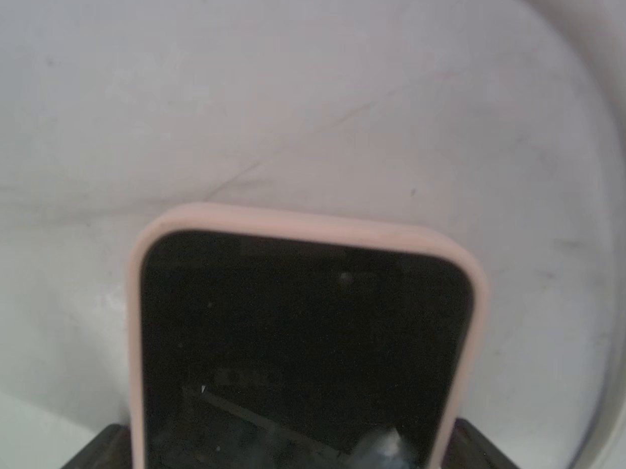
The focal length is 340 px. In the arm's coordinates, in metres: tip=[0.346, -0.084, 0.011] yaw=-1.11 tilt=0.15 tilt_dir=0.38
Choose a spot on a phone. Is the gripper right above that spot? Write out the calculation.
Phone: pixel (305, 324)
Where the gripper would land: (270, 433)
Gap right in the image: about 0.008 m
Gap up in the image: about 0.038 m
Image right, in the arm's axes = (cos(yaw), sin(yaw)) = (cos(-1.11), sin(-1.11)) = (0.445, -0.896)
Image up, in the arm's axes = (-sin(yaw), cos(yaw)) = (0.896, 0.445)
Move = gap right * image right + gap up * image up = 0.008 * (0.445, -0.896) + 0.038 * (0.896, 0.445) = (0.038, 0.010) m
Goal = tip + move = (0.346, -0.084) + (0.038, 0.010) = (0.384, -0.074) m
Distance to move = sqrt(0.038^2 + 0.010^2) = 0.039 m
Lined up (within 0.02 m)? 0.039 >= 0.02, so no
